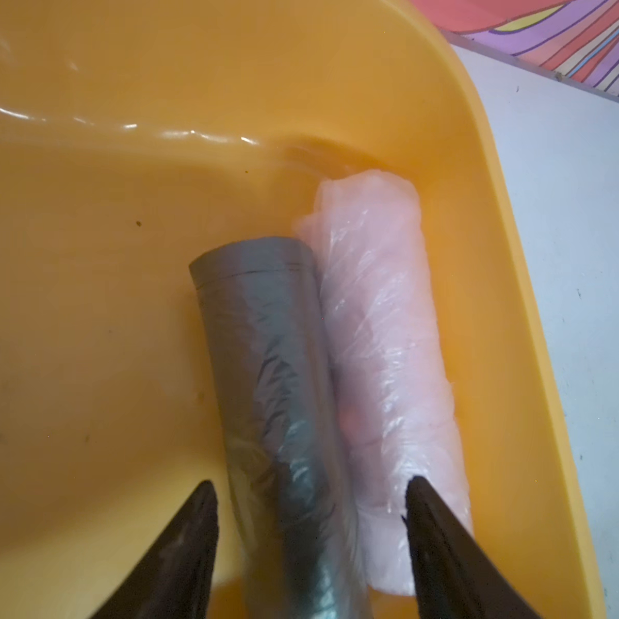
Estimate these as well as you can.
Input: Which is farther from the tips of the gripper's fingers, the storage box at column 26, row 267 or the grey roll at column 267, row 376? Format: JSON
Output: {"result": "storage box"}
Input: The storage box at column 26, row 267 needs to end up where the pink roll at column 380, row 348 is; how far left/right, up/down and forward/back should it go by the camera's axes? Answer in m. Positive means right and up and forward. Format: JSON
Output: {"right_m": 0.123, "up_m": -0.027, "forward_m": 0.010}
